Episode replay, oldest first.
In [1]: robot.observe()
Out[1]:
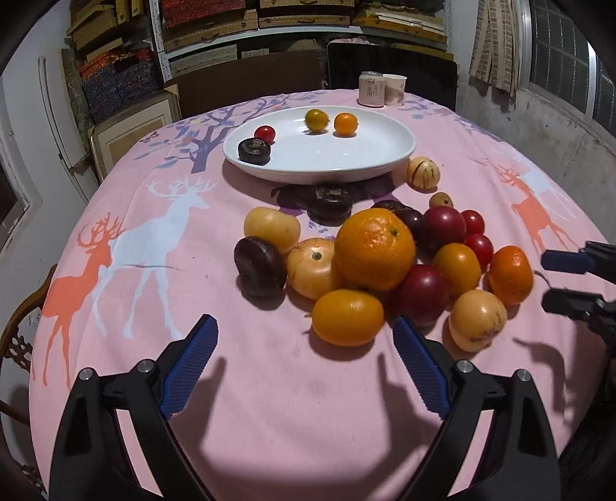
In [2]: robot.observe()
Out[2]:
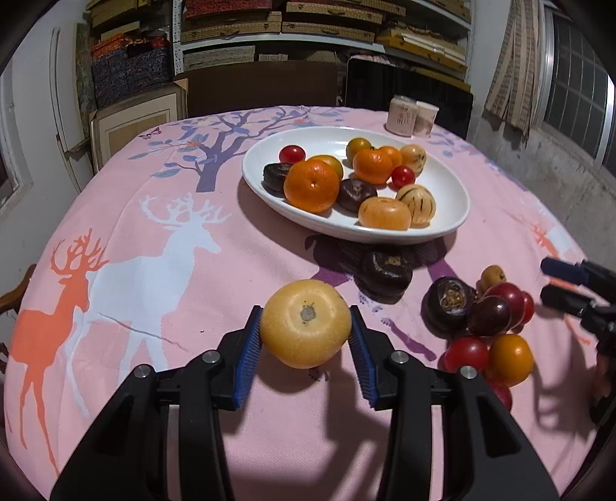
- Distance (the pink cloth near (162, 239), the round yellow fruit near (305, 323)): 15.5 cm
